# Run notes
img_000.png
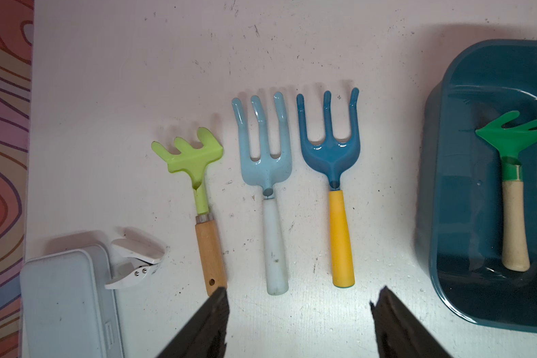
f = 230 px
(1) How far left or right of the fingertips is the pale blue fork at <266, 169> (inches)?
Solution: Left 1.6 inches
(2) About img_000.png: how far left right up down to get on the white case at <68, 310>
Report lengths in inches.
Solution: Left 10.4 inches, down 6.3 inches
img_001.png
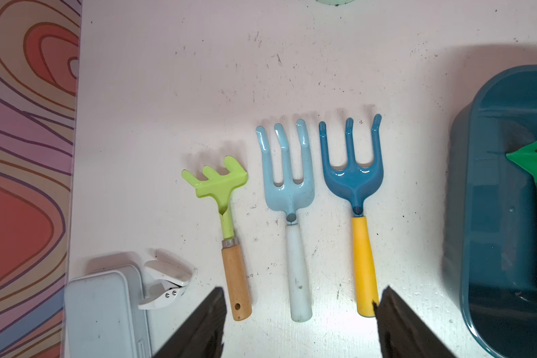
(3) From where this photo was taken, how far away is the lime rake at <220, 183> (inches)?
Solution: 11.4 inches
